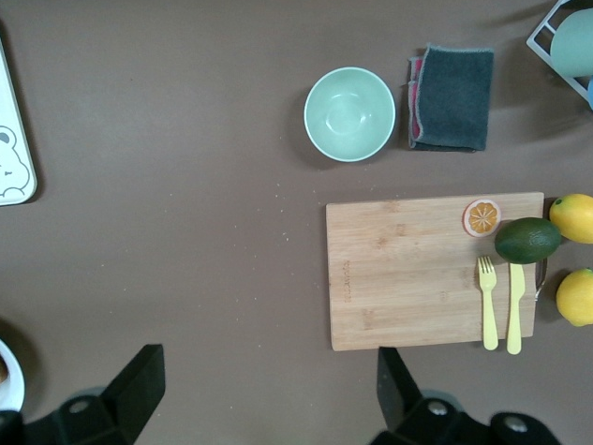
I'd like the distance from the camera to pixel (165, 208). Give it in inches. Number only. 21.5
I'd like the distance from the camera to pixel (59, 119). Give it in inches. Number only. 20.4
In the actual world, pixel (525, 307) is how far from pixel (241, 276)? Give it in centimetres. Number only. 45.5
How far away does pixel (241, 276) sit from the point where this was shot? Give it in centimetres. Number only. 56.8
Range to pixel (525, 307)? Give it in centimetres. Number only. 57.3
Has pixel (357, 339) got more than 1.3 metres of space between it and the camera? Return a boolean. false
